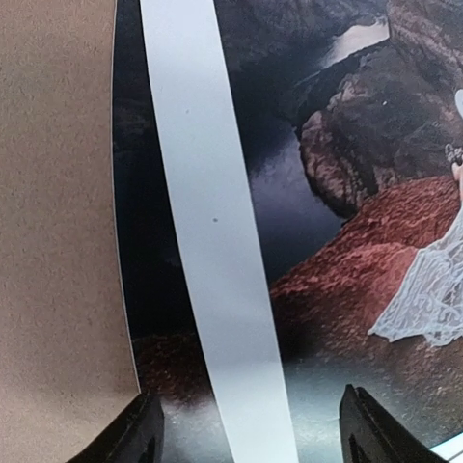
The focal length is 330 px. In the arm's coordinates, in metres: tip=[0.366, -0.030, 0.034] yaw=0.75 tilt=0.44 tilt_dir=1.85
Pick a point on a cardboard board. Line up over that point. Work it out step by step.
Cardboard board: pixel (39, 359)
Going straight down, the gripper lands at: (243, 386)
Offset right in the picture ≈ -0.071 m
Offset up in the picture ≈ 0.012 m
Picture right, in the arm's axes = (cos(yaw), sin(yaw)) = (cos(0.75), sin(0.75)) = (0.732, 0.682)
Picture up, in the arm's axes = (-sin(yaw), cos(yaw)) = (-0.682, 0.732)
Move = offset right · picture right + offset up · picture up = -0.071 · (0.732, 0.682) + 0.012 · (-0.682, 0.732) = (-0.060, -0.040) m
New position = tip + move = (0.366, -0.030) + (-0.060, -0.040) = (0.306, -0.070) m
Distance to move = √((-0.060)² + (-0.040)²) = 0.072 m
Lined up to begin with (within 0.02 m)? 0.072 ≥ 0.02, so no
